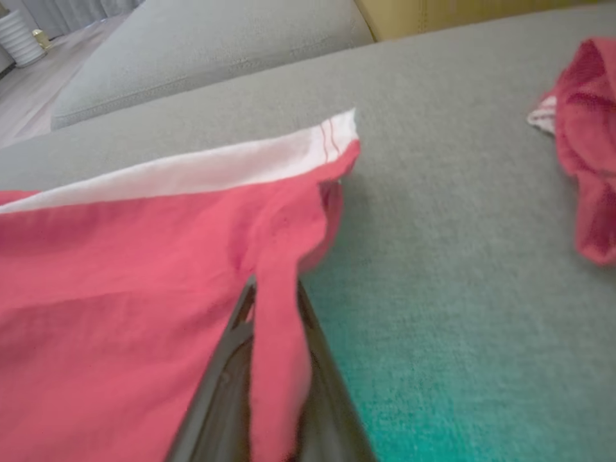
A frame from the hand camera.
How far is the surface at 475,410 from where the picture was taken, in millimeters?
96 millimeters.
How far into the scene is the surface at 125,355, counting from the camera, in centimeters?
10.3 centimeters.
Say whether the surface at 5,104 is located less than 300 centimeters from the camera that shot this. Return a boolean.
True
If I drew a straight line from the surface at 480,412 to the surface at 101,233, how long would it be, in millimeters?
169 millimeters.
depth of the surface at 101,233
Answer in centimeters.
14.5 centimeters.
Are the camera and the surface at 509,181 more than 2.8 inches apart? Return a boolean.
True
